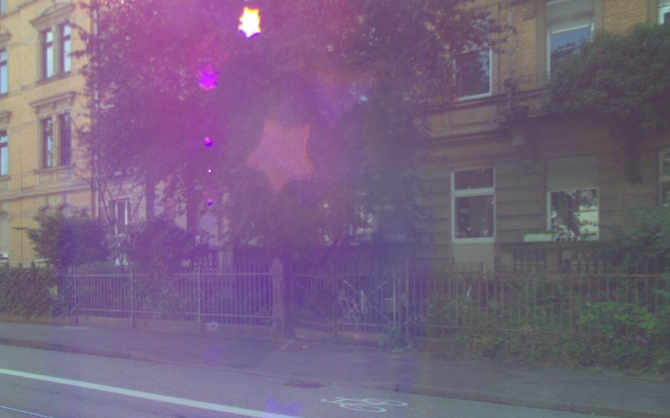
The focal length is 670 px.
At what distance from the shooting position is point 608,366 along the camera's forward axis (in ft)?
32.3

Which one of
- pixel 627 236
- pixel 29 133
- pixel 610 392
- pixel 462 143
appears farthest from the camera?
pixel 29 133

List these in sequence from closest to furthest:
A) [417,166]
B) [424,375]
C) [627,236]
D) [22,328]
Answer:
1. [424,375]
2. [417,166]
3. [627,236]
4. [22,328]

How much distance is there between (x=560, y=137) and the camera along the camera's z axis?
54.4 feet

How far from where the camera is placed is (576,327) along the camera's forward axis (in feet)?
33.8

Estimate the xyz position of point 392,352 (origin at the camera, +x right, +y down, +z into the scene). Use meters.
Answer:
(0.90, 2.29, 11.24)

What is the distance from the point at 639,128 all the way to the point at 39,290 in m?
14.2

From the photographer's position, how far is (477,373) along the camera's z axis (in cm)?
923

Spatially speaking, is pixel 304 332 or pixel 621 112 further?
pixel 621 112

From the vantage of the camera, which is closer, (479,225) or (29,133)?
(479,225)

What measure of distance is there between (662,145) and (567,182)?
6.28 feet

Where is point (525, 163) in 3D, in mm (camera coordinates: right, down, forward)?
(4237, -974, 16745)

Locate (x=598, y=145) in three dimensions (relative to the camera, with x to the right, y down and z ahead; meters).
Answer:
(5.56, -1.28, 16.14)

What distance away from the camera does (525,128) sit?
16031 mm

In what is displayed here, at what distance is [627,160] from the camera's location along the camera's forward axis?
1585 centimetres

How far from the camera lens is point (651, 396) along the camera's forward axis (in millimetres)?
7938

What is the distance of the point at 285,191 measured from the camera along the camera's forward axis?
37.5 ft

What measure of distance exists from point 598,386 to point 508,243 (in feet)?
22.6

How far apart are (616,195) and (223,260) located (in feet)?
31.1

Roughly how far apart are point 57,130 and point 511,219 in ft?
58.6

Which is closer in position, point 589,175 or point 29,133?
point 589,175

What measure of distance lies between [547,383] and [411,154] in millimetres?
5017

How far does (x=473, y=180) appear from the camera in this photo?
68.7ft
